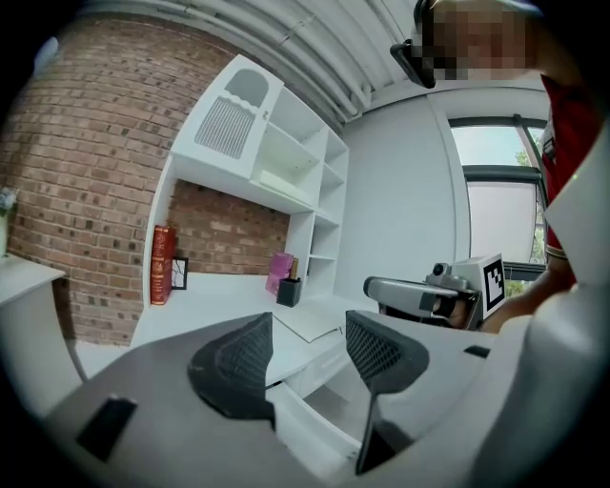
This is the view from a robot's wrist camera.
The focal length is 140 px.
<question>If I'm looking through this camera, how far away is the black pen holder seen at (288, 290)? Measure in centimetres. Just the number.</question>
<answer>66</answer>
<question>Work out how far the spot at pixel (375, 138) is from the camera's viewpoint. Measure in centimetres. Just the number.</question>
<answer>124</answer>
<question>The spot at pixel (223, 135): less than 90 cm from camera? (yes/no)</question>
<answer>Yes.</answer>
